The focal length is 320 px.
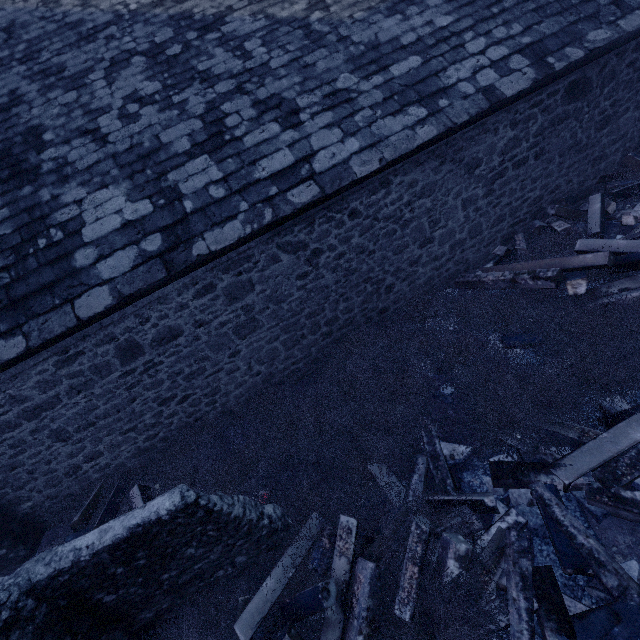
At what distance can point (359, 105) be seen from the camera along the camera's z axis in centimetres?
482

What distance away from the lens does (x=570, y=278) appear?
15.3 ft

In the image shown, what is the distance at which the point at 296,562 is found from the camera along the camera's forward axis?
3.31 metres

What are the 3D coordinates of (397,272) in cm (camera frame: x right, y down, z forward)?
(138, -85, 570)

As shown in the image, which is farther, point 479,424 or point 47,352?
point 47,352

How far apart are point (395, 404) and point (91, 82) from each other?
6.72 m

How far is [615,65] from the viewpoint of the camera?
550cm

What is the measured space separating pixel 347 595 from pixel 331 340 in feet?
11.8

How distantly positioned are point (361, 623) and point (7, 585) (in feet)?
9.63

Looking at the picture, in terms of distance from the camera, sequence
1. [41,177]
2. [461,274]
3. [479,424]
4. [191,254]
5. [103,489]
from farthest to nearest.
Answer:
[461,274] → [103,489] → [41,177] → [191,254] → [479,424]

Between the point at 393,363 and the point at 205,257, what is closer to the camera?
the point at 205,257

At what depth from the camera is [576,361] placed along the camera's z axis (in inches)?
151

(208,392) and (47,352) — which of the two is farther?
(208,392)

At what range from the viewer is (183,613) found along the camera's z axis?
334 centimetres

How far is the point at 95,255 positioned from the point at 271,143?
113 inches

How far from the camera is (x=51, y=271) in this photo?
4191 millimetres

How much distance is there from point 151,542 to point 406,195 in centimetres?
541

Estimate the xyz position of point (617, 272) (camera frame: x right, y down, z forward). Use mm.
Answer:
(4474, -714, 4812)

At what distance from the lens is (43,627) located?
103 inches

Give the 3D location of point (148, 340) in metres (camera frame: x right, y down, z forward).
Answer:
(-2.47, 0.30, 4.61)

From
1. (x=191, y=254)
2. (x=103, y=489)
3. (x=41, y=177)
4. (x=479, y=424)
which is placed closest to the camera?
(x=479, y=424)

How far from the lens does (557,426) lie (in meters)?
3.53

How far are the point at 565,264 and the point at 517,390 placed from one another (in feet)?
8.23
